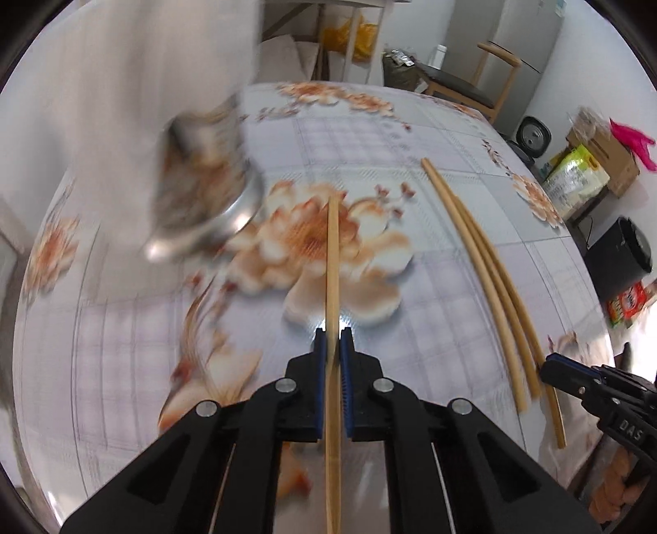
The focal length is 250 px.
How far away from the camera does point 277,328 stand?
0.13 metres

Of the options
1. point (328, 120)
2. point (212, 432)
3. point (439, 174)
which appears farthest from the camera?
point (328, 120)

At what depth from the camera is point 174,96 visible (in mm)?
65

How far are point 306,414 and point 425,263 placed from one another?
12.9 cm

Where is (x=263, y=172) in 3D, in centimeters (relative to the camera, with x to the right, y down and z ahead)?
(-5.4, -8.6, 19.1)

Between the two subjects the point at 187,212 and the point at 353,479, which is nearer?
the point at 353,479

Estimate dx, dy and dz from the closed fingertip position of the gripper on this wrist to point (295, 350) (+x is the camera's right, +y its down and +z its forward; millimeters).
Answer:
(-17, 3, -4)

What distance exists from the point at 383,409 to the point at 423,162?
23.4 cm

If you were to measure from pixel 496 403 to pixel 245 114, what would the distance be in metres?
0.36

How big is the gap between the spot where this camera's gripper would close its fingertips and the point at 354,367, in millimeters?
39

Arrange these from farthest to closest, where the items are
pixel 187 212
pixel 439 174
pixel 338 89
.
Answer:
1. pixel 338 89
2. pixel 439 174
3. pixel 187 212

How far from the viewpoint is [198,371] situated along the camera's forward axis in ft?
0.37

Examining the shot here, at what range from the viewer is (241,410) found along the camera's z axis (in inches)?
2.72

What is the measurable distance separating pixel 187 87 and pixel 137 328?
133 millimetres

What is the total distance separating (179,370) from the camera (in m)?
0.11

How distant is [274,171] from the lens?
0.633 feet

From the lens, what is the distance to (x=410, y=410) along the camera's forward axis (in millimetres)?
67

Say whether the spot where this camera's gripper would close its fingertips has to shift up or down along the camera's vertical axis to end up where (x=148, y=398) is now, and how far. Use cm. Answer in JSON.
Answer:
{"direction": "down", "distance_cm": 3.2}

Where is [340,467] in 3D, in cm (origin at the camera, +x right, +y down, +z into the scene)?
(0.6, 9.2, 9.7)

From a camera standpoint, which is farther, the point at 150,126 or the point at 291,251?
the point at 291,251

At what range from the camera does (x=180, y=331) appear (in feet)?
0.40

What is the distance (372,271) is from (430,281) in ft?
0.13

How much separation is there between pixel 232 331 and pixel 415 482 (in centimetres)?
11.3

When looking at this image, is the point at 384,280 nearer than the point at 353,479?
No

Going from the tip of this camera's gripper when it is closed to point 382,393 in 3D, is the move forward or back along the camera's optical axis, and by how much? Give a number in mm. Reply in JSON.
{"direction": "back", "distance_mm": 54}

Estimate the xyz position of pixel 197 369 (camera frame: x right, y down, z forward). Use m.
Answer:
(-0.069, 0.049, 0.114)

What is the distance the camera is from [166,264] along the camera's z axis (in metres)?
0.14
